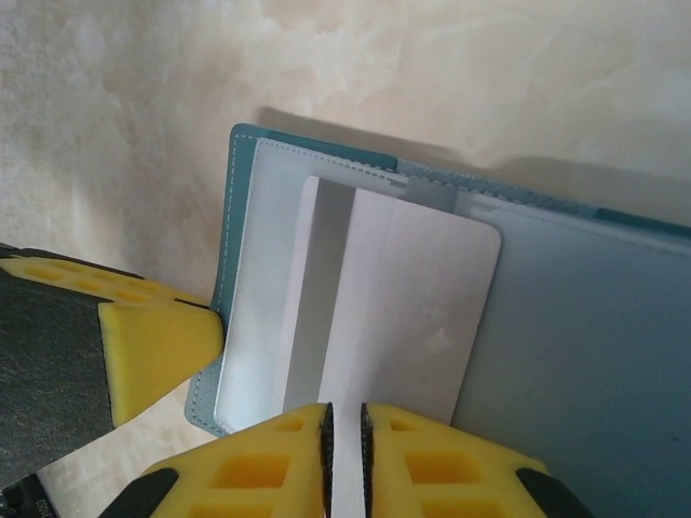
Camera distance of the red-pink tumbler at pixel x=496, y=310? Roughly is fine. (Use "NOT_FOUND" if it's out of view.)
NOT_FOUND
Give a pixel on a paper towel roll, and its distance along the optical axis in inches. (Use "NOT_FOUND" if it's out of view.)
NOT_FOUND
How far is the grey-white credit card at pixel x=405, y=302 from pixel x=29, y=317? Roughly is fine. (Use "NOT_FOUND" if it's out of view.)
4in
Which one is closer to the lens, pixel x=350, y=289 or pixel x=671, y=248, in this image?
Pixel x=671, y=248
